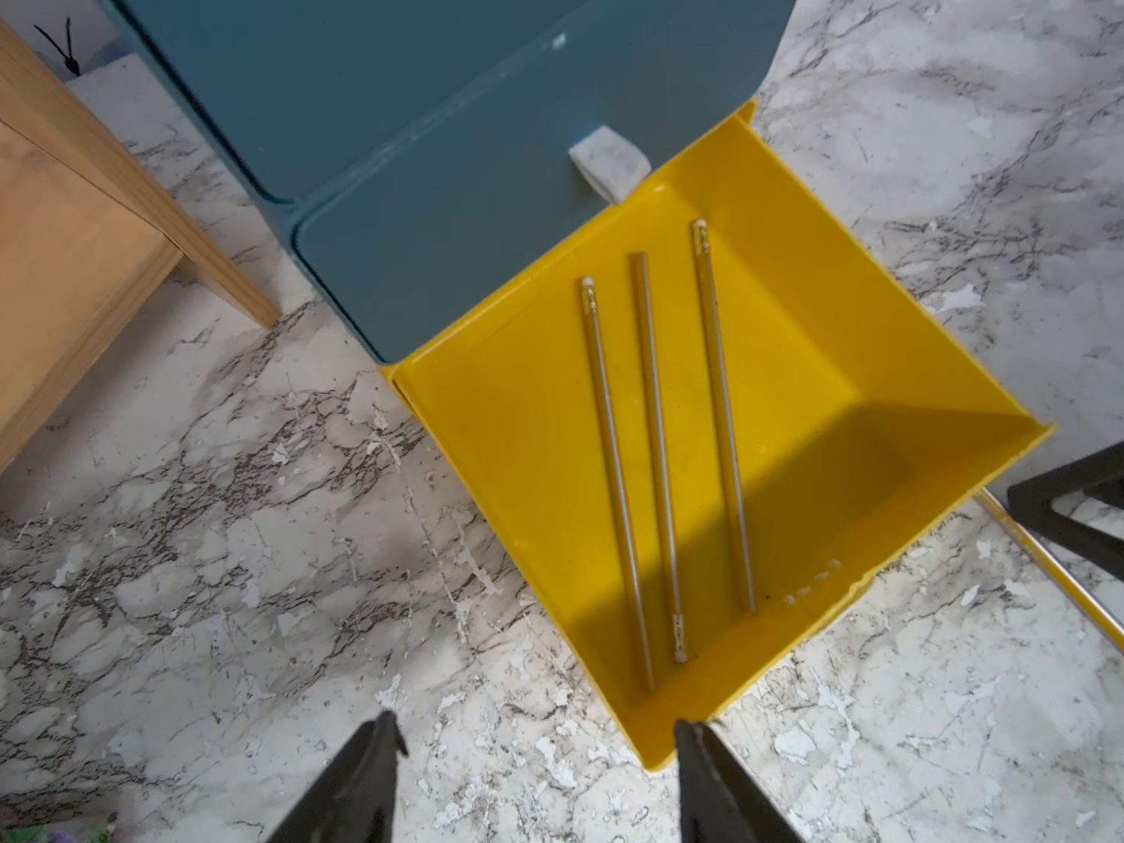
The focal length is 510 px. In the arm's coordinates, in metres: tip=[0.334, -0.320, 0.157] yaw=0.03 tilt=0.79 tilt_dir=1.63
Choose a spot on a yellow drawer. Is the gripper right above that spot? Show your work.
Yellow drawer: at (877, 424)
Going straight down, the gripper lands at: (542, 683)
Error right in the picture ≈ 0.165 m
Error up in the picture ≈ 0.110 m
Picture right, in the arm's axes = (cos(yaw), sin(yaw)) = (cos(0.03), sin(0.03)) = (1.000, 0.030)
Picture up, in the arm's axes = (-sin(yaw), cos(yaw)) = (-0.030, 1.000)
Move = error right × picture right + error up × picture up = 0.165 × (1.000, 0.030) + 0.110 × (-0.030, 1.000) = (0.162, 0.115) m
Goal = tip + move = (0.334, -0.320) + (0.162, 0.115) = (0.496, -0.205) m
Distance to move = √(0.162² + 0.115²) = 0.199 m
Lined up (within 0.02 m)? 0.199 ≥ 0.02, so no
